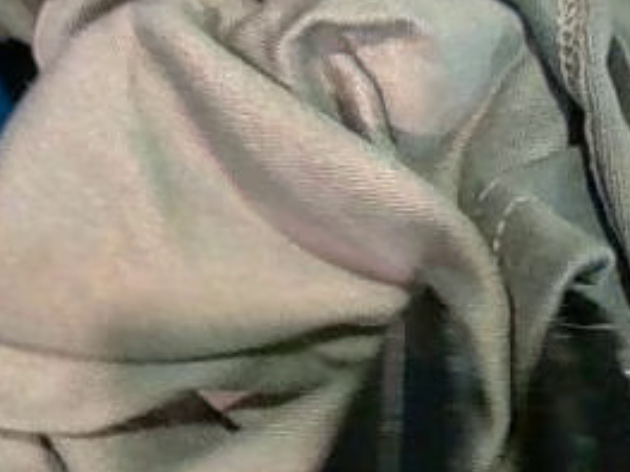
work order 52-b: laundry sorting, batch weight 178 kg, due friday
How far from the camera would you say the spot at pixel (370, 159) is? roughly 99 millimetres
Tell me how far into the scene the spot at pixel (408, 358) sits, measured from the camera. roughly 89 millimetres
Is the spot at pixel (108, 97) nearer than 200 millimetres to the camera or not? yes
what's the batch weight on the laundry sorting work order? the batch weight is 178 kg.
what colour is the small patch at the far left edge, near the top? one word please blue
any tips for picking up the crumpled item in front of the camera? pinch a raised fold and lift gently
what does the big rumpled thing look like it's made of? woven fabric, maybe cotton twill
Along the viewing direction, how far away is the grey-green garment seen at (271, 238)? roughly 106 millimetres
